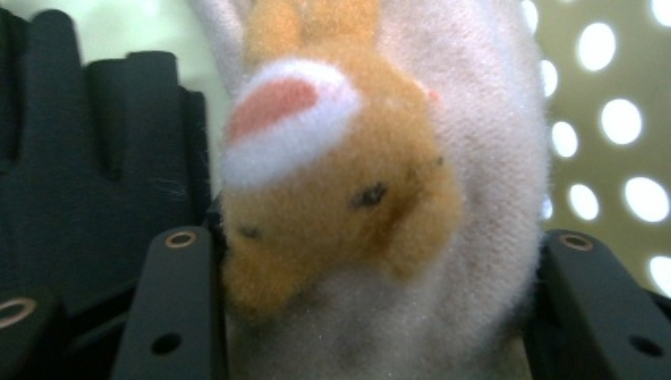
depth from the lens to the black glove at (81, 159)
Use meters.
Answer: 0.091 meters
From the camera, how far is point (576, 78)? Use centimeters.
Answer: 7.2 centimeters
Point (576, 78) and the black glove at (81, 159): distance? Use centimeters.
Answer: 12.1 centimeters
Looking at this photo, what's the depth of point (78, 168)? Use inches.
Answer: 3.6 inches
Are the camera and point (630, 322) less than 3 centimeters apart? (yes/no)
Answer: no
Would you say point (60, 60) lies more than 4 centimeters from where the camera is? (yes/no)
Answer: yes
